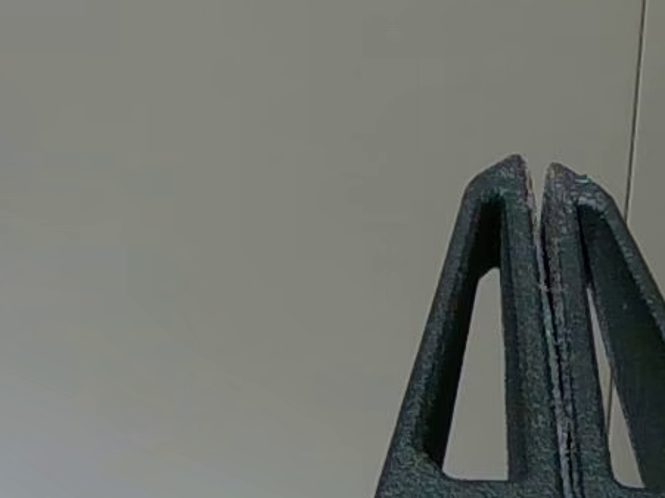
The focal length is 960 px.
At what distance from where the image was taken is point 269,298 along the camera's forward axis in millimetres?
410

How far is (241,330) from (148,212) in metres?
0.074

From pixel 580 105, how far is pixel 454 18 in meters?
0.050

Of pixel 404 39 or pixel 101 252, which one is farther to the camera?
pixel 101 252

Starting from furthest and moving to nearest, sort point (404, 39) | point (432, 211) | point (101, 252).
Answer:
point (101, 252) → point (432, 211) → point (404, 39)

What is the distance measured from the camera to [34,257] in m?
0.424

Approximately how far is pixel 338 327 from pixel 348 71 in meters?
0.137

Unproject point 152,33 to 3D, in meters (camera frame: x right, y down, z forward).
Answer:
(-0.058, -0.071, 0.322)

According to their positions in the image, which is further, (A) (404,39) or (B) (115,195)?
(B) (115,195)

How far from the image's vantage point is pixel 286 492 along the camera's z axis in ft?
1.741

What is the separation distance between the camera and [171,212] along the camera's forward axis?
1.261 ft

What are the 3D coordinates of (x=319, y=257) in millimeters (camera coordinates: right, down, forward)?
(-4, 3, 384)

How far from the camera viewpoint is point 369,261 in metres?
0.379

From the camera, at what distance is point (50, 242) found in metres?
0.415

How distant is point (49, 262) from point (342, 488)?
19.7 centimetres

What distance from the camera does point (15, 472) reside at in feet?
1.898

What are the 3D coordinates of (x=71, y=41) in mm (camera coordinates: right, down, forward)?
(-86, -70, 334)

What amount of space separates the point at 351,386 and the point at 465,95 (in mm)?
180

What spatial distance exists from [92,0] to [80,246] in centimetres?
12.6

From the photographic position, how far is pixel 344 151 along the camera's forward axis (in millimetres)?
340

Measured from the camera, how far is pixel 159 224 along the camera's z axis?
390mm

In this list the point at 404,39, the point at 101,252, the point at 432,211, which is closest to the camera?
the point at 404,39
